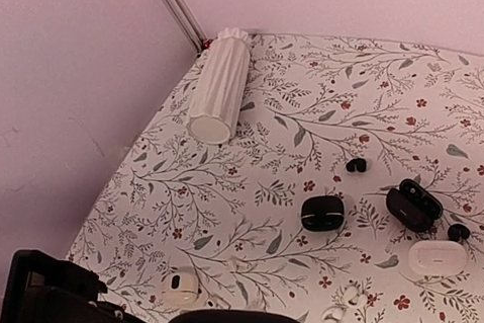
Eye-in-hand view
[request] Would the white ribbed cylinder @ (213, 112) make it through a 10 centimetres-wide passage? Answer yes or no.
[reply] Yes
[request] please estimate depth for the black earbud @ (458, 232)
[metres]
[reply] Somewhere near 0.354 metres.
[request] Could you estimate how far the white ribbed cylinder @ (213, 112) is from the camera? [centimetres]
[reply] Its depth is about 49.9 centimetres.
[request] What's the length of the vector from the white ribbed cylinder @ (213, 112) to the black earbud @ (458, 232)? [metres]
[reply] I get 0.374 metres.
